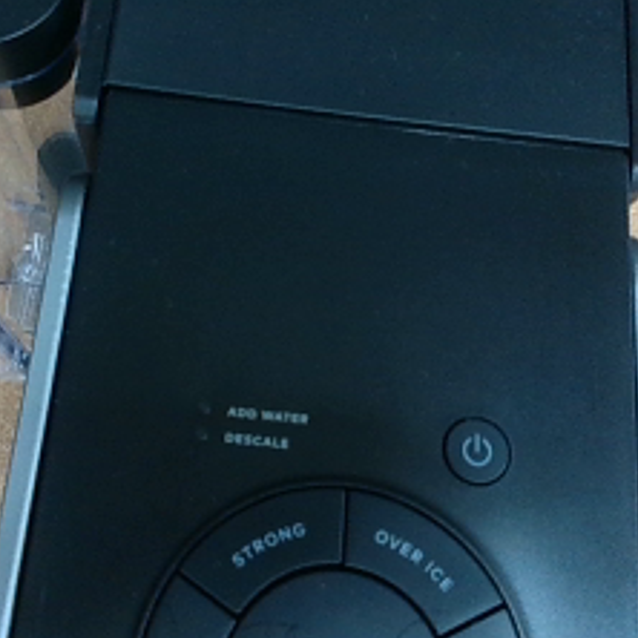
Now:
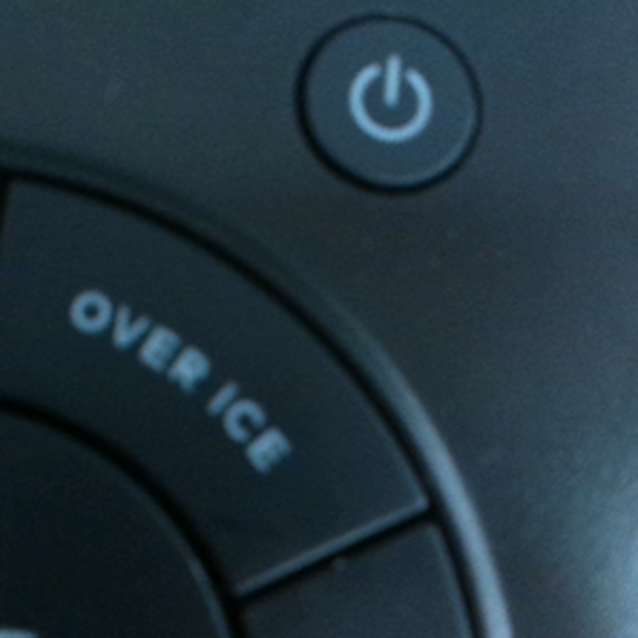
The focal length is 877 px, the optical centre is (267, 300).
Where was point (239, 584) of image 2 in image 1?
[440, 632]
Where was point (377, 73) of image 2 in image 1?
[471, 440]
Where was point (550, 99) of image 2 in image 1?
[536, 445]
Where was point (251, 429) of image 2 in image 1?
[440, 577]
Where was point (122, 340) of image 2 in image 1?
[393, 546]
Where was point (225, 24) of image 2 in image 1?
[415, 424]
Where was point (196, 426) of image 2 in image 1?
[421, 576]
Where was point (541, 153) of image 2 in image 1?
[534, 467]
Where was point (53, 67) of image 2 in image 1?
[357, 445]
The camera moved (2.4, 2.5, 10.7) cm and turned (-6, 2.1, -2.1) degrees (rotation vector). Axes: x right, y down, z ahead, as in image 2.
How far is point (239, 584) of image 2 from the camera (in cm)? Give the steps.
Same point in image 1: (440, 632)
Lens distortion: small
With the camera's turn undone = (440, 632) rotated by (6, -2.1, 2.1) degrees = (392, 534)
Disparity in x = 392 - 239 = 153 px
Pixels from centre = 392 - 267 = 125 px
Depth = (focal length * move right - pixels from centre * move ahead) / disparity = (877 * 2.4 - 125 * 10.7) / 153 = (2104.8 - 1337.5) / 153 = 767.3 / 153 = 5.0 cm
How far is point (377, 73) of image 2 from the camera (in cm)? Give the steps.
Same point in image 1: (471, 440)
Lens distortion: small
With the camera's turn undone = (471, 440) rotated by (6, -2.1, 2.1) degrees = (432, 353)
Disparity in y = 353 - 73 = 280 px
Pixels from centre = 353 - 300 = 53 px
Depth = (focal length * move down - pixels from centre * move ahead) / disparity = (877 * 2.5 - 53 * 10.7) / 280 = (2192.5 - 567.1) / 280 = 1625.4 / 280 = 5.8 cm
